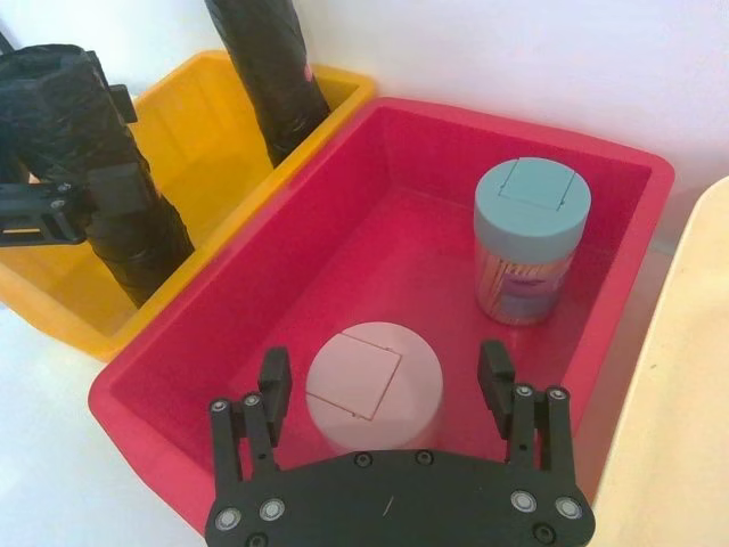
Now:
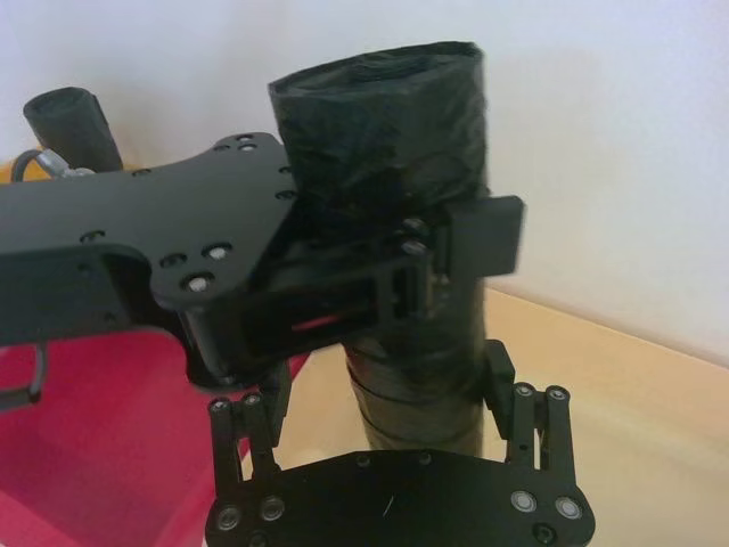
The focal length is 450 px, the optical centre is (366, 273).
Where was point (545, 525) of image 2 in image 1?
on the gripper
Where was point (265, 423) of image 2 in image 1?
on the gripper
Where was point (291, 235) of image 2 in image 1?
moved
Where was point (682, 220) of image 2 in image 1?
out of view
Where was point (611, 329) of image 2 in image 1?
out of view
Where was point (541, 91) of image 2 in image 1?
out of view
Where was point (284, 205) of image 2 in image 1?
moved
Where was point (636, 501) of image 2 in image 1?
out of view
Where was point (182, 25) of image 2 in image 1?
out of view
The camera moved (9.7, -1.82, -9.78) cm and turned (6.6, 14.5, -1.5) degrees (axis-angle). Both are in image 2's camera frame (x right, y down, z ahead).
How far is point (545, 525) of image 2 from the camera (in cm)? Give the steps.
Same point in image 1: it moves with the camera, so can't triangulate
Estimated depth ≈ 8.4 cm
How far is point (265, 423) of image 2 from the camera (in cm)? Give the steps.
Same point in image 1: it moves with the camera, so can't triangulate
Estimated depth ≈ 12.2 cm
